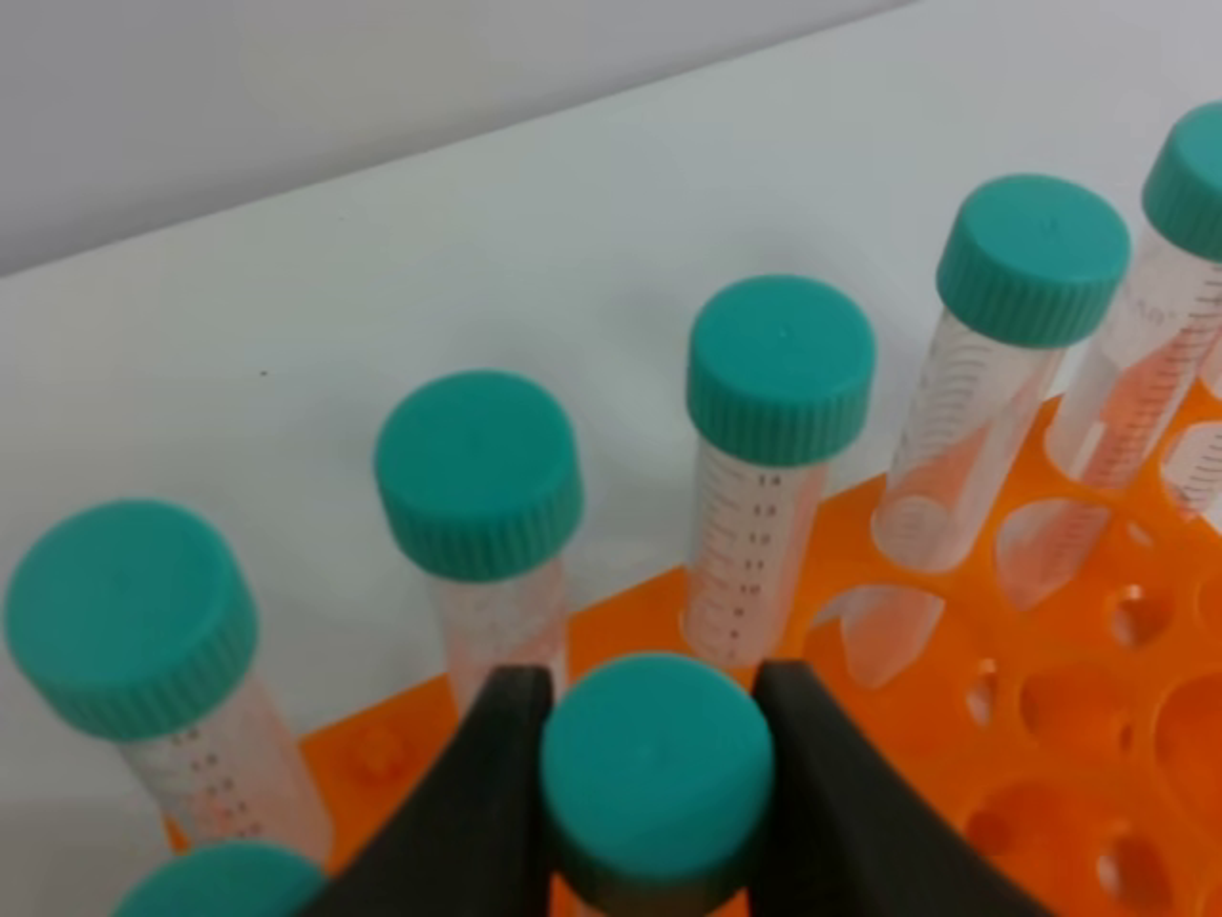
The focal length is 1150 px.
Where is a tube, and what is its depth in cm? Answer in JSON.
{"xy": [653, 774], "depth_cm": 9.6}
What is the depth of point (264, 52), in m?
0.36
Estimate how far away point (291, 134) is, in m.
0.38
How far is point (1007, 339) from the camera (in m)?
0.17
